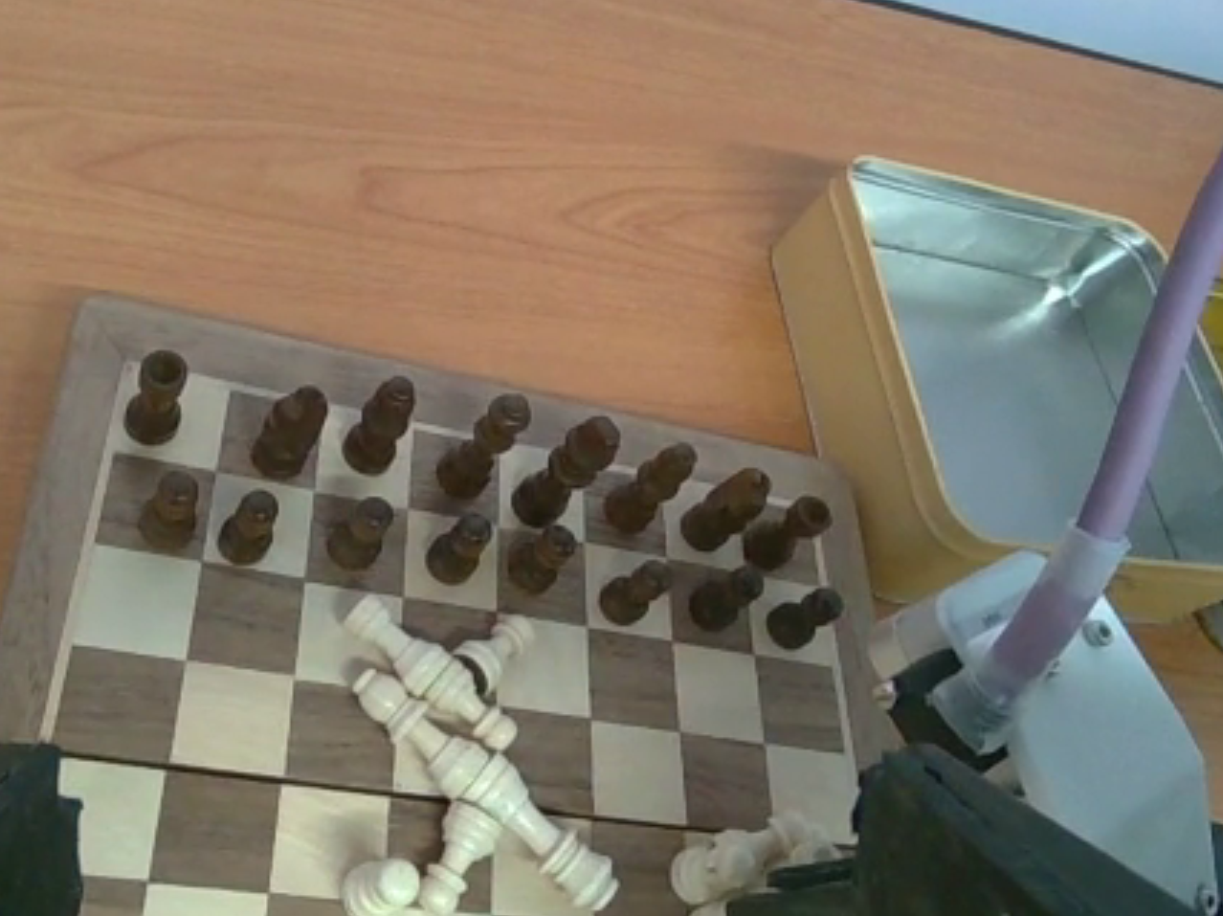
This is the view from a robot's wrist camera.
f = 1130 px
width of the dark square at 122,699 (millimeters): 30
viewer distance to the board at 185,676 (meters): 0.31
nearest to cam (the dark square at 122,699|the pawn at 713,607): dark square
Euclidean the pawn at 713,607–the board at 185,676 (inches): 7
